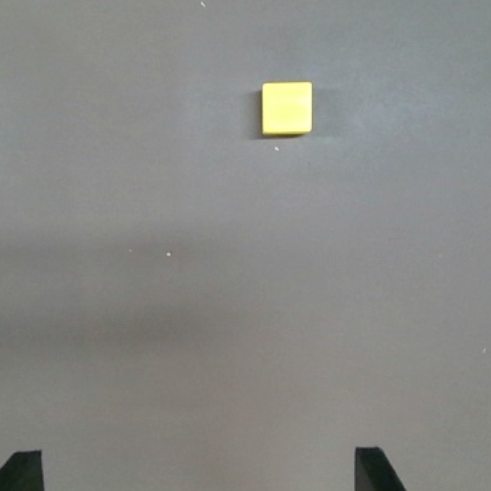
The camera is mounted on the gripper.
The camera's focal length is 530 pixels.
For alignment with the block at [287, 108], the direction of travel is right.
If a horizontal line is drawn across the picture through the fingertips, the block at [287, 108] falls above it.
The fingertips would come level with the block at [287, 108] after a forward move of 40 centimeters.
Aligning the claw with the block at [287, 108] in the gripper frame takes 7 centimeters to the right and 18 centimeters up.
